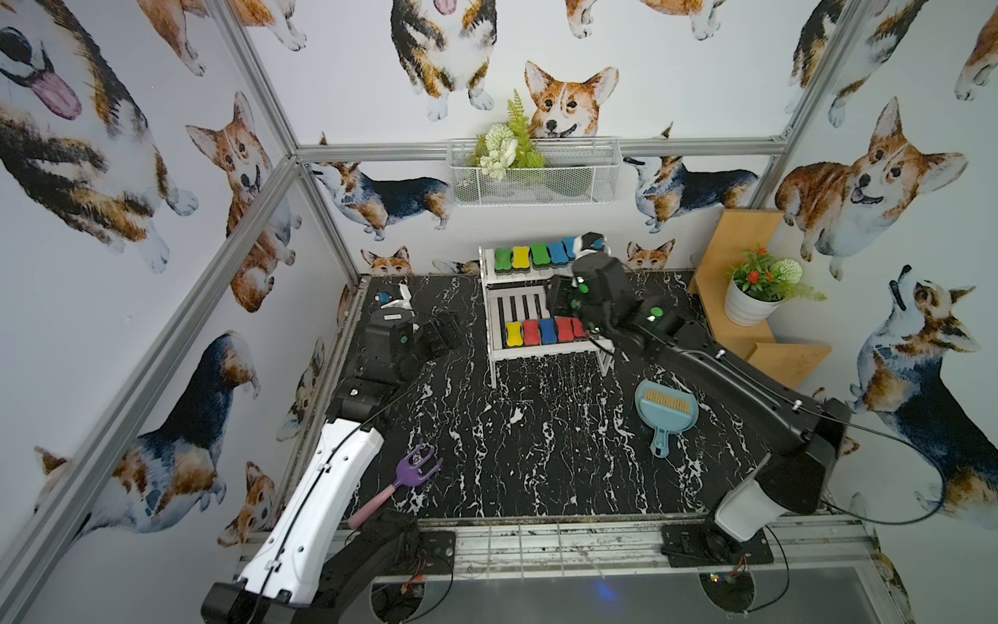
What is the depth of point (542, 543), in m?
0.769
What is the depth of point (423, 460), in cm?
87.0
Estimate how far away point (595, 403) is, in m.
0.959
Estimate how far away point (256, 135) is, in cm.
83.0
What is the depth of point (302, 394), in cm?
97.7
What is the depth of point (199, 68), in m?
0.685
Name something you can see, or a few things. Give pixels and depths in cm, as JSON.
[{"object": "purple pink garden fork", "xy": [409, 473], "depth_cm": 85.2}, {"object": "artificial fern and flowers", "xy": [502, 148], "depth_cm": 80.5}]
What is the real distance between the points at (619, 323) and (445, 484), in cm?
55.2
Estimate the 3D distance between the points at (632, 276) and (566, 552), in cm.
79.9
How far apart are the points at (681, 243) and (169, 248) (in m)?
1.223
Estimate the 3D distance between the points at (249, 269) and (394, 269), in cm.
50.3
